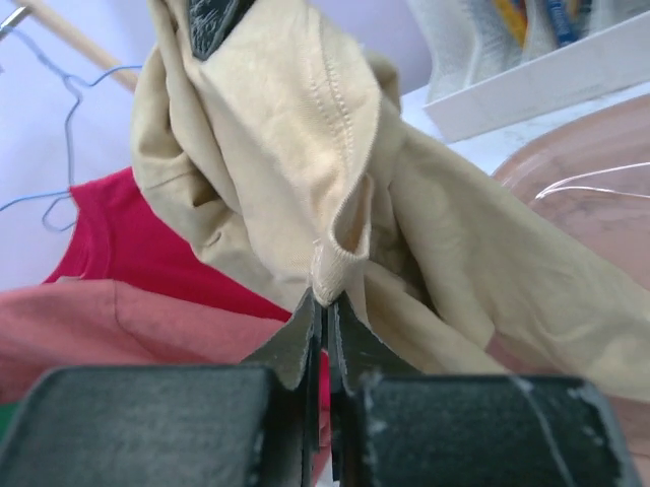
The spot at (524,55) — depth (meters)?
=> 0.579 m.
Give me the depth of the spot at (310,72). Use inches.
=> 5.5 in.
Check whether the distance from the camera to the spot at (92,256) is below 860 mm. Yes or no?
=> Yes.
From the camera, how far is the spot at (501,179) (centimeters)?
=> 42.7 cm.
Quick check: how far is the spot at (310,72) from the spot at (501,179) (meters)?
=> 0.346 m.
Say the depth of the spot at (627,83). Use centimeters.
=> 49.3 cm.
